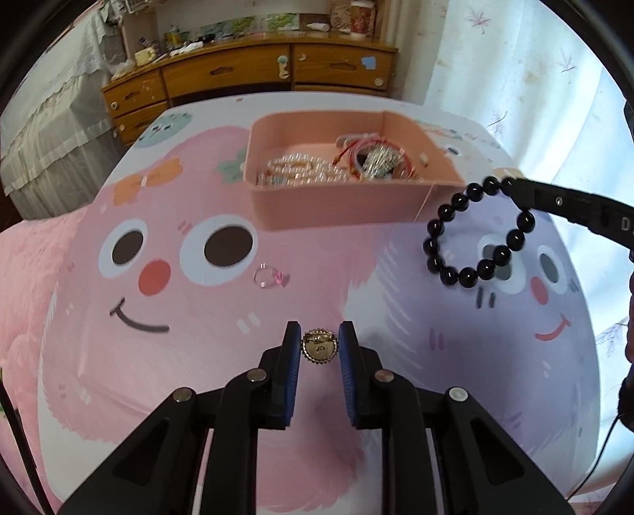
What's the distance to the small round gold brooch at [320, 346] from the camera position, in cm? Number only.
12.6
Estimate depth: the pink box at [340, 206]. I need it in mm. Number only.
179
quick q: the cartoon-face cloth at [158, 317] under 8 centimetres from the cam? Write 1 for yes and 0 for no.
0
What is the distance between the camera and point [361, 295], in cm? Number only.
16.9
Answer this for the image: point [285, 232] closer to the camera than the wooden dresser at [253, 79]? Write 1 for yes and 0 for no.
1
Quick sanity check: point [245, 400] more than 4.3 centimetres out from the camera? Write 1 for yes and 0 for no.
1
